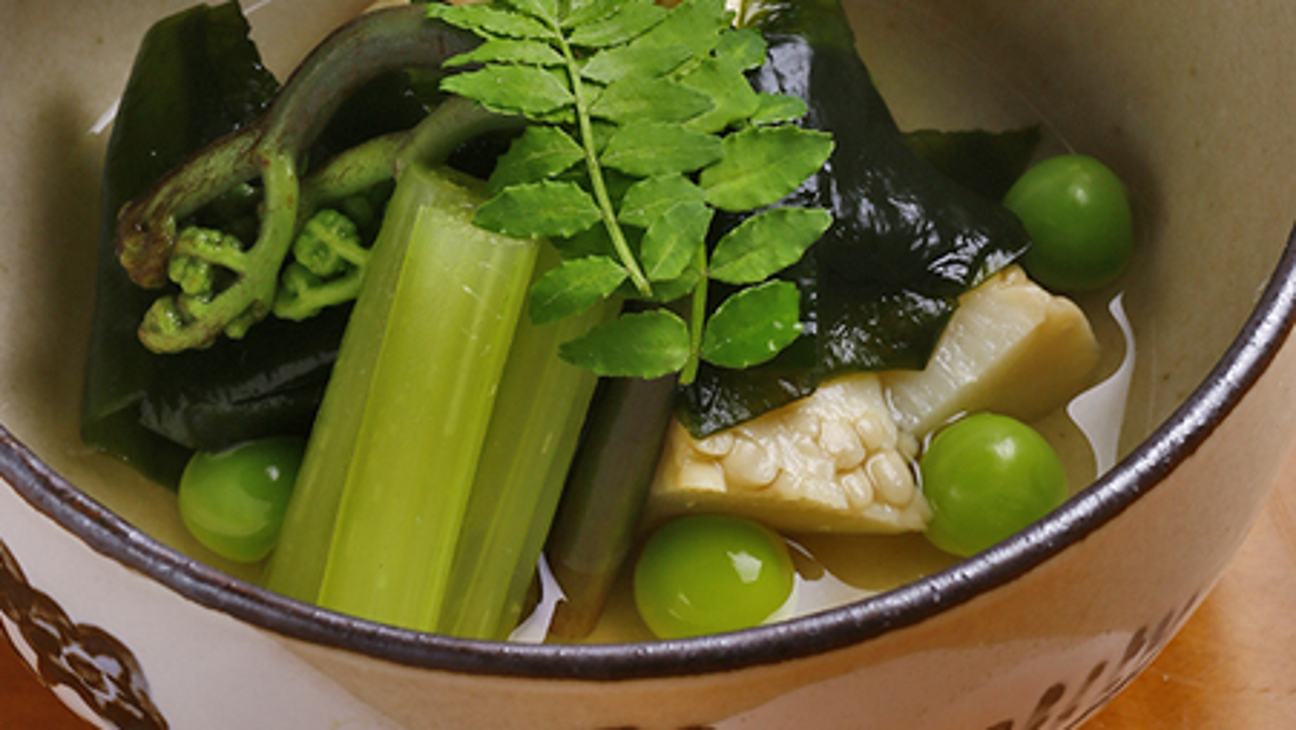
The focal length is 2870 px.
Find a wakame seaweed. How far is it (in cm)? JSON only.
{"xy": [866, 205], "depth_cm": 21.0}
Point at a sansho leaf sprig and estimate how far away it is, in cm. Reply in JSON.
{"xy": [642, 162], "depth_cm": 18.7}
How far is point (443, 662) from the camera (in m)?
0.167
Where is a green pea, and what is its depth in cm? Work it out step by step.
Position in the image: (711, 576)
Edges: (636, 590), (791, 564)
Size in the image = sqrt((791 - 636)**2 + (590 - 564)**2) = 157 px
Actual size ~ 1.1 cm
Distance from the camera = focal length * actual size / size in the image = 2870 * 1.1 / 157 = 20.1 cm
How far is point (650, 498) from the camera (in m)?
0.203
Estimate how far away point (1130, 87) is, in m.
0.236
